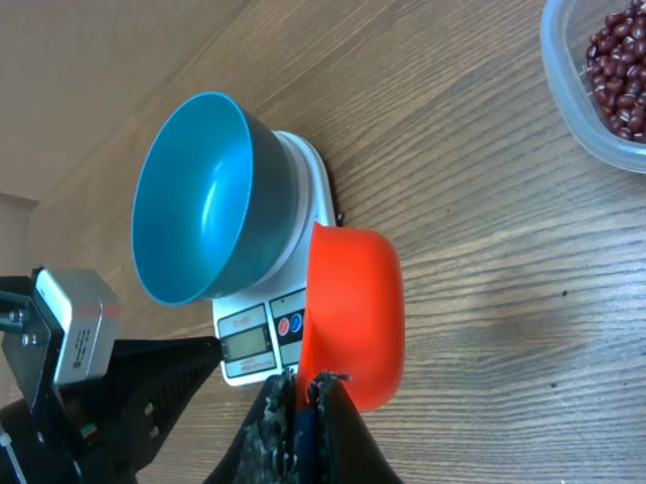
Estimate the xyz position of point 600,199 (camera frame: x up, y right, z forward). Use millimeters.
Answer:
(24, 155, 244)

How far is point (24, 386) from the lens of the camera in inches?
7.71

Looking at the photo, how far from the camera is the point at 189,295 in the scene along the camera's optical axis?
35.3 centimetres

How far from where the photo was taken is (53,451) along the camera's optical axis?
205 millimetres

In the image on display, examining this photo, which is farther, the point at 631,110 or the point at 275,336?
the point at 275,336

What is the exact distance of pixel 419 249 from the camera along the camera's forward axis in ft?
1.026

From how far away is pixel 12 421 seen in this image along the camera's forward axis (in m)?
0.207

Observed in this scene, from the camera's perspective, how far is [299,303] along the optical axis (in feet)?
1.151

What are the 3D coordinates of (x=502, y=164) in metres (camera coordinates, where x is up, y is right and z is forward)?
(0.050, 0.116, 0.284)

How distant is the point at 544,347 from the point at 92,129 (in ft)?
2.446

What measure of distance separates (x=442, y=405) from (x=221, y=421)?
23.3 cm

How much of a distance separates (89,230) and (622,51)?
74.0cm

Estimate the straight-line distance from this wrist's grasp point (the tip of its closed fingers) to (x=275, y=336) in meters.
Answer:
0.278

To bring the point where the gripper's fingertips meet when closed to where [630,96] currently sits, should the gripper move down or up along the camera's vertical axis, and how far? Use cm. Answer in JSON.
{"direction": "up", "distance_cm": 10.2}

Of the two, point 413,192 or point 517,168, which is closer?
point 517,168

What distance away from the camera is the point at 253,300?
38.5 centimetres

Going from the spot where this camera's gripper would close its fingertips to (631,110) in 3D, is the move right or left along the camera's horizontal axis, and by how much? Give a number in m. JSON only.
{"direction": "right", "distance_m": 0.144}

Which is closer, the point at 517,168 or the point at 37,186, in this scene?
the point at 517,168

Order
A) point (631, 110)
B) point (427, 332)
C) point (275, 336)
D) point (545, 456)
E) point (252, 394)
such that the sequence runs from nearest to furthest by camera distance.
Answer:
point (631, 110) < point (545, 456) < point (427, 332) < point (275, 336) < point (252, 394)

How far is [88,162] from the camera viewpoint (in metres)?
0.781

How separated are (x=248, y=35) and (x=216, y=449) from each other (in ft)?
1.479

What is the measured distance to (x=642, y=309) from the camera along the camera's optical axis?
22.3 cm

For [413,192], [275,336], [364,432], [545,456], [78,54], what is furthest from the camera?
[78,54]

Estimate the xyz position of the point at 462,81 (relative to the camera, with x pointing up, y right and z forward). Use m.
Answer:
(0.115, 0.100, 0.314)

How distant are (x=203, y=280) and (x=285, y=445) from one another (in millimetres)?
333

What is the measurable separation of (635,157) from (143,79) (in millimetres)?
634

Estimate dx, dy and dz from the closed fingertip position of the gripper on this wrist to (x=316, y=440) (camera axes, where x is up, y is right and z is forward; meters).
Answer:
(0.002, 0.001, -0.024)
